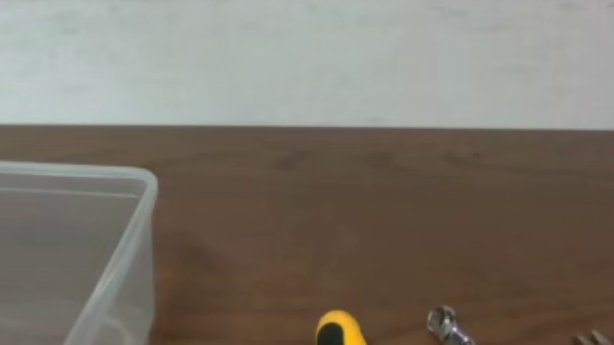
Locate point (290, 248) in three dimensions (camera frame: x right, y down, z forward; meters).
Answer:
(-0.013, 0.057, 0.417)

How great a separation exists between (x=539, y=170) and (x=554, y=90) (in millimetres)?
116

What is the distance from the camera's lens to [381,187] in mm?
504

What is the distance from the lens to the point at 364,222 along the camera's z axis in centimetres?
45.4

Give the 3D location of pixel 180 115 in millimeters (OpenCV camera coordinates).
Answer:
(-140, -62, 611)

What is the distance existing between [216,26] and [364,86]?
0.166m

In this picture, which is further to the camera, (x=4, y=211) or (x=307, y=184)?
(x=307, y=184)

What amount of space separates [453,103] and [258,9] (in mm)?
230

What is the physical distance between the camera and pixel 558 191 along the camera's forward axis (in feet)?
1.690

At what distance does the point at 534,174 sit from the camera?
54.0 cm

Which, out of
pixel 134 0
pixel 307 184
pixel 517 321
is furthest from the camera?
pixel 134 0

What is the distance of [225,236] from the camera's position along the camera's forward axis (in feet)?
1.398

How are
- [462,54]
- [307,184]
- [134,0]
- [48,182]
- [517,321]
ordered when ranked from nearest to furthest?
[48,182], [517,321], [307,184], [134,0], [462,54]

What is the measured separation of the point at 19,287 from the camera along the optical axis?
31.0 cm

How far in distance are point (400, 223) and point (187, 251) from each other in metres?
0.170

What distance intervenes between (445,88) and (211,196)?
0.929ft

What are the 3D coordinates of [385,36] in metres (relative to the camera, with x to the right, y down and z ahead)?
(0.077, -0.136, 0.582)

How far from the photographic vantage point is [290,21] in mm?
569

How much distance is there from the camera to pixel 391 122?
0.625 metres

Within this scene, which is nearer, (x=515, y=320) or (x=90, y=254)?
(x=90, y=254)

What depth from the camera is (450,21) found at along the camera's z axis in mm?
578

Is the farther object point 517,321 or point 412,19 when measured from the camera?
point 412,19

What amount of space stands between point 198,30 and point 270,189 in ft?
0.634
